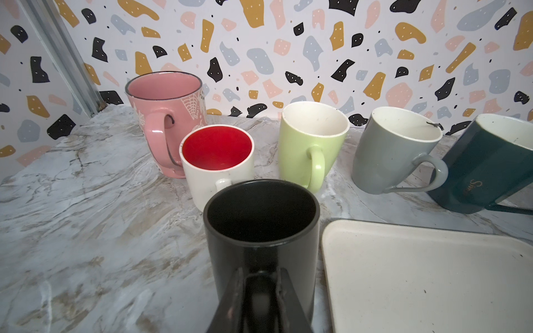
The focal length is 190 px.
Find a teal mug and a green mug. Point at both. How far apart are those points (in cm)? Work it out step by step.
Teal mug: at (476, 168), depth ≈ 22.7 cm
Green mug: at (315, 115), depth ≈ 25.8 cm
Gap across the image ≈ 20.0 cm
Depth gap = 25.8 - 22.7 = 3.1 cm
Distance = √(gap across the image² + depth gap²) = √(20.0² + 3.1²) = 20.2 cm
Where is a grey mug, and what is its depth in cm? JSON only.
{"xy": [400, 136], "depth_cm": 21.3}
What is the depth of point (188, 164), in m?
0.186
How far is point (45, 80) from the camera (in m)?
0.353
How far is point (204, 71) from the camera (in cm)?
40.1
